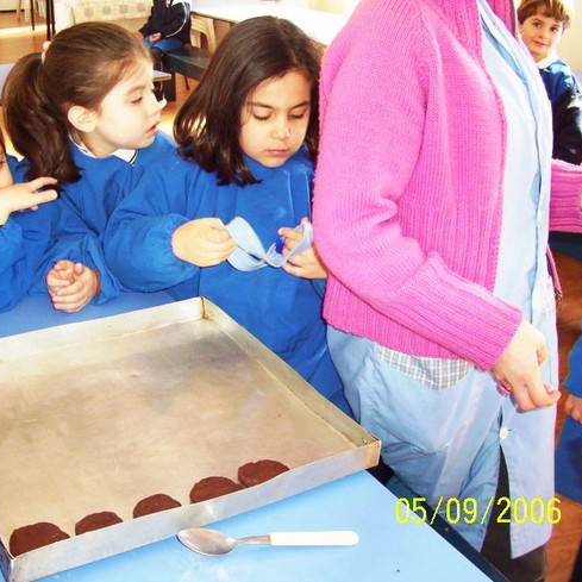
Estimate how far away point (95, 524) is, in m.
0.722
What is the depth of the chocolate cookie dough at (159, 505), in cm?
73.9
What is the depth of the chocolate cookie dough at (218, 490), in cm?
76.4
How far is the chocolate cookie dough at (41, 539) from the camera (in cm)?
69.1
